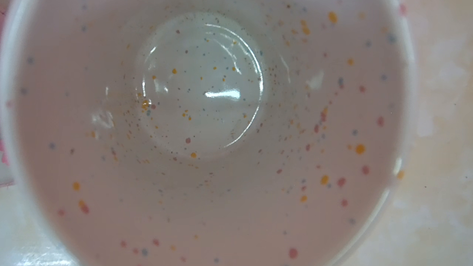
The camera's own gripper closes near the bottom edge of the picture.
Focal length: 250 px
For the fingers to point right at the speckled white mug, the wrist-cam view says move up.
